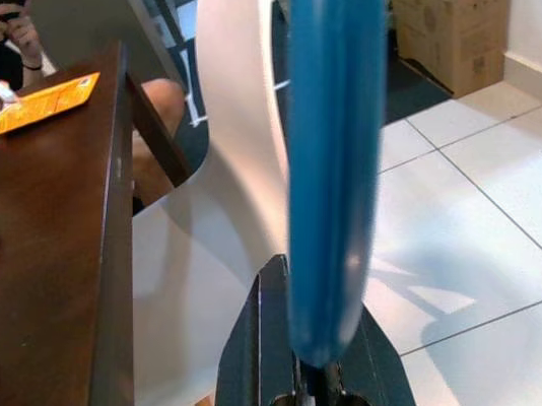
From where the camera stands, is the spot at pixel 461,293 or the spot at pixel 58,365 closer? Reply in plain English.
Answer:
The spot at pixel 58,365 is closer.
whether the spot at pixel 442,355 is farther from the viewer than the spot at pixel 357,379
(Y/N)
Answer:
Y
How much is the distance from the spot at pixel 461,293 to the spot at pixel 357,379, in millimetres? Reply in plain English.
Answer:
My estimate is 953 millimetres.
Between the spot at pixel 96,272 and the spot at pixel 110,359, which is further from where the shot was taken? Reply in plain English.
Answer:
My answer is the spot at pixel 96,272.
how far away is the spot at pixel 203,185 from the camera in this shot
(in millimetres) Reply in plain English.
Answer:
Around 762 millimetres.
